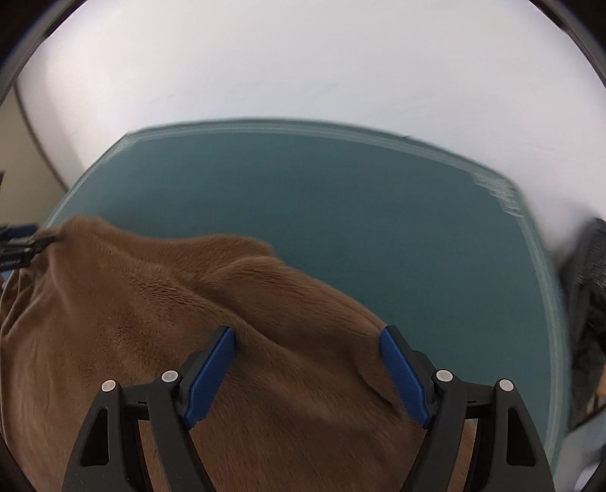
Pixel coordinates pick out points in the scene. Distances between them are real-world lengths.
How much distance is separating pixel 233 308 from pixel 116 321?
0.087 m

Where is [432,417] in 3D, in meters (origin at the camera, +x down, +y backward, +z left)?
(0.048, -0.053, -0.039)

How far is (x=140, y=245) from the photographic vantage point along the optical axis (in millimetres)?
143

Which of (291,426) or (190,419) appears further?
(291,426)

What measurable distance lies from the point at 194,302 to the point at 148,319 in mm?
35

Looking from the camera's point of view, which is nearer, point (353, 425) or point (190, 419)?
point (190, 419)

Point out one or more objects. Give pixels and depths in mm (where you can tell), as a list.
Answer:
- garment [152, 303]: 120 mm
- mat [379, 227]

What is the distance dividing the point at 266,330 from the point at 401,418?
0.083 m

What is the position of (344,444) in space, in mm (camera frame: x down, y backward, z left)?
(86, -86, -19)

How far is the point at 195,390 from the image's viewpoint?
0.214 feet

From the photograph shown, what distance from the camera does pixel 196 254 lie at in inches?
5.32

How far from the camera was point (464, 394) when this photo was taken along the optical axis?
0.055 m

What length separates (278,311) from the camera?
115 millimetres

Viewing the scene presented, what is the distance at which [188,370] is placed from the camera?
7.4 cm

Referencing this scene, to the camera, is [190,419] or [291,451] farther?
[291,451]

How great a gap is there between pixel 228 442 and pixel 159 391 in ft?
0.182

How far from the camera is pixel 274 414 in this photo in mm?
95

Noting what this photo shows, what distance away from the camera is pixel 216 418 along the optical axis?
9.3 cm
